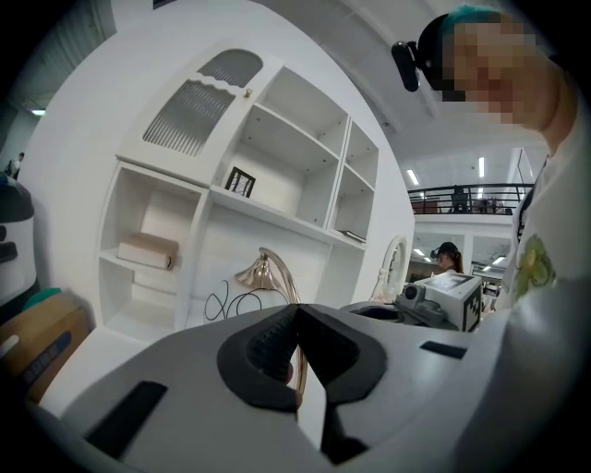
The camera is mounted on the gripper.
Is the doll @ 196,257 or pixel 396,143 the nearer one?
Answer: I'd need a view that shows the doll, and this one doesn't.
Where along the depth axis is pixel 293,248, counting from the camera?
Answer: Approximately 71.8 centimetres.
